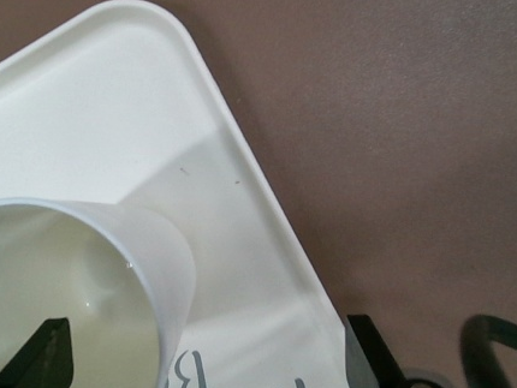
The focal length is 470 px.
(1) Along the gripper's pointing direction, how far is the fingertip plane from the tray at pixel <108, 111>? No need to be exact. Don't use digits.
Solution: two inches
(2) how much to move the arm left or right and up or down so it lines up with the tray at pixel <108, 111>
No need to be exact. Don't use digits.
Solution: two inches to the left, three inches up
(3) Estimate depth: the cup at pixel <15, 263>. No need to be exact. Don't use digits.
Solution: six inches
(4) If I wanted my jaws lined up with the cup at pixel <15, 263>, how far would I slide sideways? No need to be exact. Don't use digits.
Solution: three inches to the left
